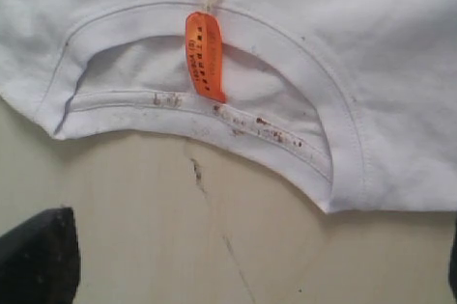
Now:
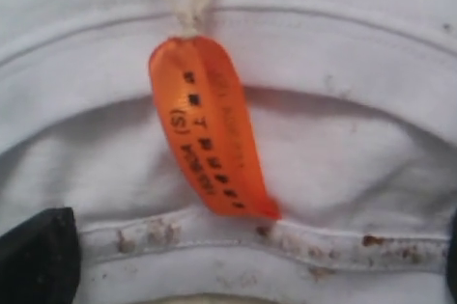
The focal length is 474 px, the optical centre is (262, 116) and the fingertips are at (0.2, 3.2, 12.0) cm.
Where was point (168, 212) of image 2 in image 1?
[178, 92]
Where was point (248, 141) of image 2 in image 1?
[218, 64]
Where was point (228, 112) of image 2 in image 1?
[213, 50]
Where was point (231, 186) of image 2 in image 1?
[205, 78]
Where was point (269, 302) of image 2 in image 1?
[212, 146]
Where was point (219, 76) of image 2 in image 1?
[213, 34]
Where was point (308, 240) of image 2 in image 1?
[234, 114]
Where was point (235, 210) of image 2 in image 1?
[205, 91]
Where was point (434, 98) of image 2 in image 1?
[293, 67]
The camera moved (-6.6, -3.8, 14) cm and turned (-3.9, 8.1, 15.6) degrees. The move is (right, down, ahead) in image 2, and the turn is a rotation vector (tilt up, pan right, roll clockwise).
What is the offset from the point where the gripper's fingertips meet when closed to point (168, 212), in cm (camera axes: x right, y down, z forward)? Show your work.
In image 1: (178, 92)
Lens distortion: small
Without the rotation = (178, 92) rotated by (3.9, -8.1, -15.6) degrees = (99, 92)
Shift in y = 92 - 212 = -120 px
Pixels from centre = 92 - 116 = -24 px
Depth = (focal length × move down - pixels from centre × move ahead) / shift = (474 × (-3.8) - (-24) × 14) / (-120) = (-1801.2 - (-336)) / (-120) = -1465.2 / (-120) = 12.2 cm
Right of the camera = (x - centre x) × depth / focal length = (168 - 262) × 12.2 / 474 = -2.4 cm
Down from the camera = (y - centre y) × depth / focal length = (212 - 116) × 12.2 / 474 = 2.5 cm
From the fingertips = (right, down, depth) - fingertips = (-2.4, 2.5, 12.2) - (0.2, 3.2, 12.0) = (-2.6, -0.7, 0.2) cm
Would closing now pinch that exact spot? maybe
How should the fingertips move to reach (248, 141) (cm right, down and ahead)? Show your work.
In image 1: (218, 64)
Lens distortion: small
Without the rotation = (218, 64) rotated by (3.9, -8.1, -15.6) degrees = (132, 53)
Shift in x = 132 - 248 = -116 px
Pixels from centre = 132 - 262 = -130 px
Depth = (focal length × move right - pixels from centre × move ahead) / shift = (474 × (-6.6) - (-130) × 14) / (-116) = (-3128.4 - (-1820)) / (-116) = -1308.4 / (-116) = 11.3 cm
Right of the camera = (x - centre x) × depth / focal length = (248 - 262) × 11.3 / 474 = -0.3 cm
Down from the camera = (y - centre y) × depth / focal length = (141 - 116) × 11.3 / 474 = 0.6 cm
From the fingertips = (right, down, depth) - fingertips = (-0.3, 0.6, 11.3) - (0.2, 3.2, 12.0) = (-0.5, -2.6, -0.7) cm
Would closing now pinch that exact spot? no
